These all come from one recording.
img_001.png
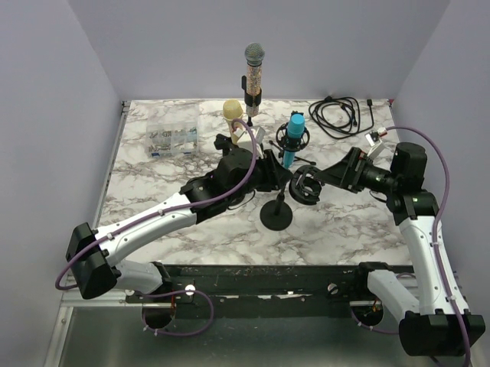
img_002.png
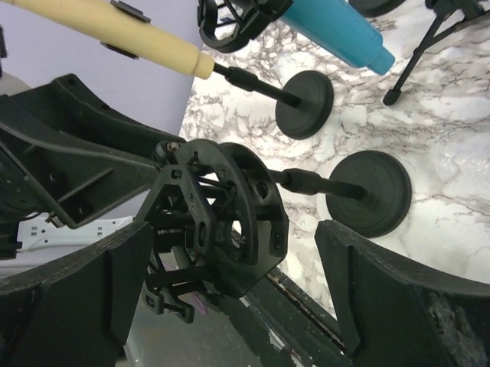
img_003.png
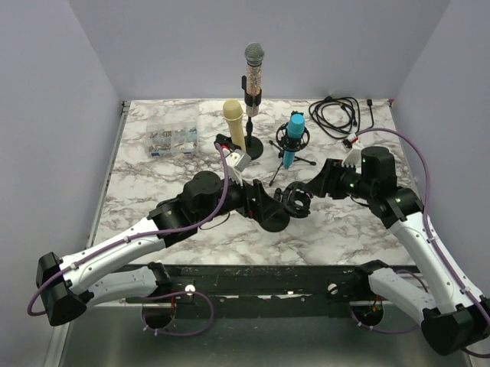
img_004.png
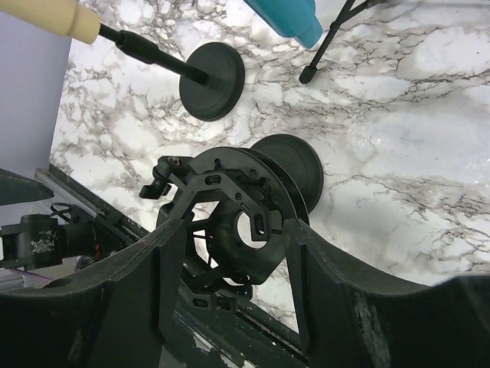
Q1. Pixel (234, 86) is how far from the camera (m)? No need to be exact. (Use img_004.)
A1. 0.40 m

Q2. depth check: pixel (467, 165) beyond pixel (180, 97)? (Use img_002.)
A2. No

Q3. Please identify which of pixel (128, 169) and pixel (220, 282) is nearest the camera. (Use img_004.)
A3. Pixel (220, 282)

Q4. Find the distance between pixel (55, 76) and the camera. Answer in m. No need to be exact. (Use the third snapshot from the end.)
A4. 0.68 m

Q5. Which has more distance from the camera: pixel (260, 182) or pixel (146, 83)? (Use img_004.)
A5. Pixel (146, 83)

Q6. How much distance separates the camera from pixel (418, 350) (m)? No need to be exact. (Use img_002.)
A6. 0.06 m

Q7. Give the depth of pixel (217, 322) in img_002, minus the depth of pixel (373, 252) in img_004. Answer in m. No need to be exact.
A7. 0.28 m

